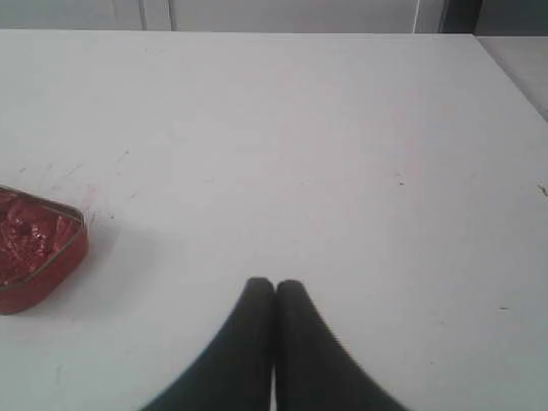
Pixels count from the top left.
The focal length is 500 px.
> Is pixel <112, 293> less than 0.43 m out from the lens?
Yes
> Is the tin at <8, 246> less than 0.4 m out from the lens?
Yes
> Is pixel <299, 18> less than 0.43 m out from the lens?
No
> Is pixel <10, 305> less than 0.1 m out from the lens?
No
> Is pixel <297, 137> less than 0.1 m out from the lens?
No
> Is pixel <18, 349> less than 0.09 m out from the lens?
No
